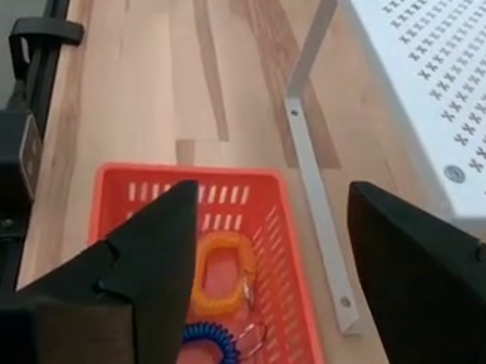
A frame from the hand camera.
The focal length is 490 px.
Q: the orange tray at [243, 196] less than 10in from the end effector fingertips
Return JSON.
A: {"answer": true}
